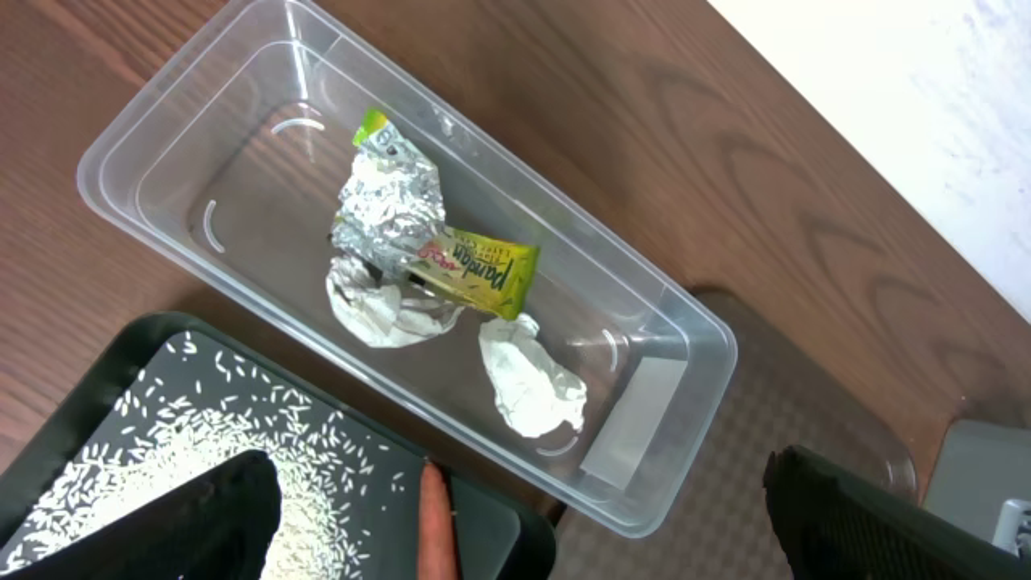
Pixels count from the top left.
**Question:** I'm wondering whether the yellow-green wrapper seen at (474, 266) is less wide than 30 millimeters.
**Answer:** no

